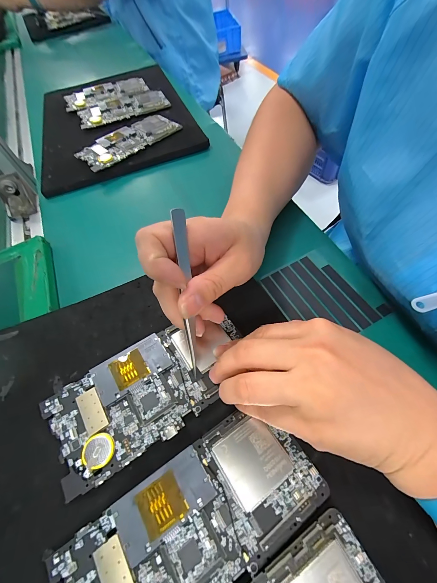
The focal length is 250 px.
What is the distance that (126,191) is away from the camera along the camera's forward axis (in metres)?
0.37

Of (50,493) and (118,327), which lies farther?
(118,327)

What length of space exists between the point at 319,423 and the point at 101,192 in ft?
1.26

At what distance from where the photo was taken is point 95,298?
24.3cm

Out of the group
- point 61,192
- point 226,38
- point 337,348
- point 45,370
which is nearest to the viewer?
point 337,348

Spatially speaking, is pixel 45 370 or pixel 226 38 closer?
pixel 45 370

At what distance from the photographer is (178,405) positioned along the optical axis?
7.34 inches

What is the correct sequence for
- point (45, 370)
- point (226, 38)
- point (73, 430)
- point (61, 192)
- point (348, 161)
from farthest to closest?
point (226, 38) > point (61, 192) > point (348, 161) > point (45, 370) > point (73, 430)

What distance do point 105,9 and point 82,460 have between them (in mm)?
1206

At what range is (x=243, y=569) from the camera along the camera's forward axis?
0.458 ft

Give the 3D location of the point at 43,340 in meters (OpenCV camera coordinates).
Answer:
(-0.152, 0.042, 0.216)

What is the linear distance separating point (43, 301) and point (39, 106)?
0.58 meters

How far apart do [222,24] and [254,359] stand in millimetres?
2441

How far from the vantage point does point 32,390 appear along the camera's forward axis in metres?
0.20

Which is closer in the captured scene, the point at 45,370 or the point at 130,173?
the point at 45,370

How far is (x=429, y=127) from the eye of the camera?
17.4 centimetres

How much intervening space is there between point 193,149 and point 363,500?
427 millimetres

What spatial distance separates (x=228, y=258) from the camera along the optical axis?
17.9 centimetres

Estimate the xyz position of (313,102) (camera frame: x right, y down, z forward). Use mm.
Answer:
(104, -206, 271)

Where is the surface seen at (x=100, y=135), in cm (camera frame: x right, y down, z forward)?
(-18.6, -24.4, 39.1)

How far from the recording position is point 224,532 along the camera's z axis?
14.8 cm

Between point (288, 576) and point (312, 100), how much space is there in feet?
1.29

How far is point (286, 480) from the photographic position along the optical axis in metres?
0.16
